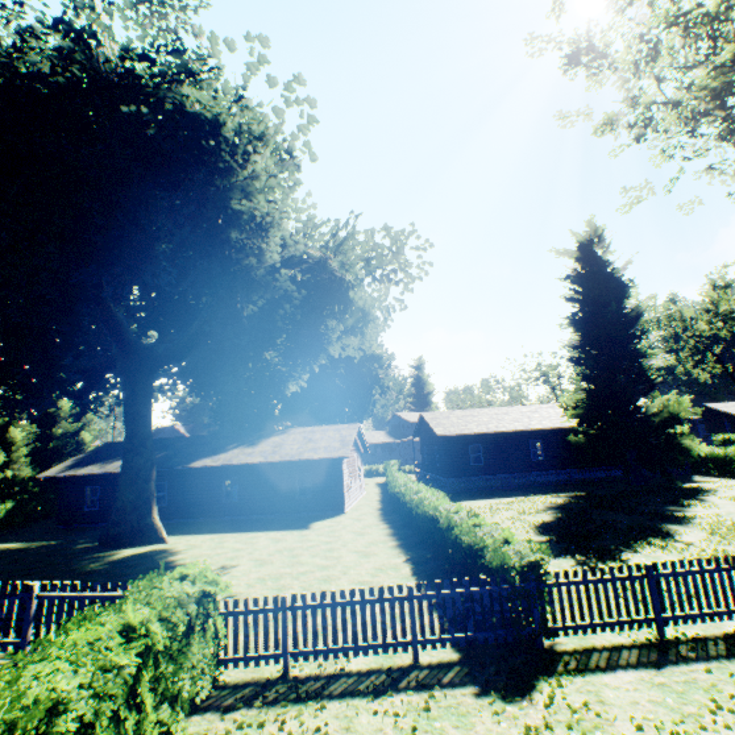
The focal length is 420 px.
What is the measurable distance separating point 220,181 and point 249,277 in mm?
4028

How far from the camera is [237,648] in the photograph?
835 centimetres

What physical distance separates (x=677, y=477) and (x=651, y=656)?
3204 centimetres

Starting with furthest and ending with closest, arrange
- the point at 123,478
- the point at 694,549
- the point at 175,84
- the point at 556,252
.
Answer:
the point at 556,252 > the point at 123,478 > the point at 175,84 > the point at 694,549

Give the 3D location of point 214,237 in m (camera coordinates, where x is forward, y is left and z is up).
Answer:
(17.30, 6.42, 5.45)

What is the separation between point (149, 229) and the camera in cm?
1562

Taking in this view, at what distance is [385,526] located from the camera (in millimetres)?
22137

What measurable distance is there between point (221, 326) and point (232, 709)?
753 inches

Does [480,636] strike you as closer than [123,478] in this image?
Yes

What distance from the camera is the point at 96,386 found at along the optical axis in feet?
84.6

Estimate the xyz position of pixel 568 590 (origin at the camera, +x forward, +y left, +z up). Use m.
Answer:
(8.91, -4.12, -4.57)

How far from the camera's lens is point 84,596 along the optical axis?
8.30 m

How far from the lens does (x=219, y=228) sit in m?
17.7

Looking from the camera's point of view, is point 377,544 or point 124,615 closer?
point 124,615

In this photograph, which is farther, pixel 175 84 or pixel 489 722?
pixel 175 84

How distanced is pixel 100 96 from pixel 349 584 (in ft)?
62.7

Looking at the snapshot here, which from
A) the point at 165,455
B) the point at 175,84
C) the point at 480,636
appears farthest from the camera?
the point at 165,455

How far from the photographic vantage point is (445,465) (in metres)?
34.0

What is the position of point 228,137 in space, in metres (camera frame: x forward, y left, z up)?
(14.61, 4.95, 8.19)

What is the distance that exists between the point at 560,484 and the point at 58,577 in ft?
108

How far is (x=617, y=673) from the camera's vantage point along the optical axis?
7.63 metres

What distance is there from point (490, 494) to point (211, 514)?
769 inches

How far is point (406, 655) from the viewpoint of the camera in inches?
343
